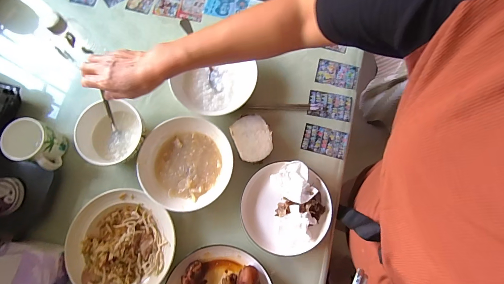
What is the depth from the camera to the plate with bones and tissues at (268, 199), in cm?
52.9
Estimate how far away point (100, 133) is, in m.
0.523
